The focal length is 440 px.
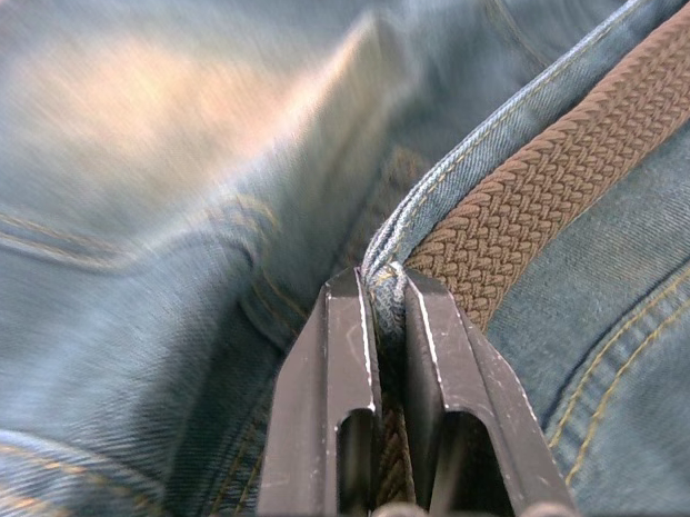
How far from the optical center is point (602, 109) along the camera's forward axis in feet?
0.374

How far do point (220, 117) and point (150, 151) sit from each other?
0.096 ft

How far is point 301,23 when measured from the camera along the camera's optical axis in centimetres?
18.9

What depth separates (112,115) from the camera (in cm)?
16.9

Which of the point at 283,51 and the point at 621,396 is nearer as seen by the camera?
the point at 621,396

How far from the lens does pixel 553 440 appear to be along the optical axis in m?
0.110

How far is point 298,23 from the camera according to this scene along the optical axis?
0.620 feet

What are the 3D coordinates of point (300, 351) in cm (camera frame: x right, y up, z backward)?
(-0.7, -1.4, -6.7)

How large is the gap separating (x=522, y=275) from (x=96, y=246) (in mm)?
131

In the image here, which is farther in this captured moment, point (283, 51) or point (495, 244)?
point (283, 51)

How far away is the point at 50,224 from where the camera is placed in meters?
0.146

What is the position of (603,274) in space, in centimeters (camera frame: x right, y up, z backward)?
(7.2, -0.4, -12.3)

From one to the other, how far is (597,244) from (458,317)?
0.076 m

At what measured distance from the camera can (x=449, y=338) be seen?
6.8 cm

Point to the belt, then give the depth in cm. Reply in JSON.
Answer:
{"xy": [521, 202], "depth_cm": 10.5}

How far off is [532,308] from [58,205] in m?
0.157

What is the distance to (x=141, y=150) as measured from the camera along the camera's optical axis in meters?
0.162

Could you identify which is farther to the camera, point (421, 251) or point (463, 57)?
point (463, 57)
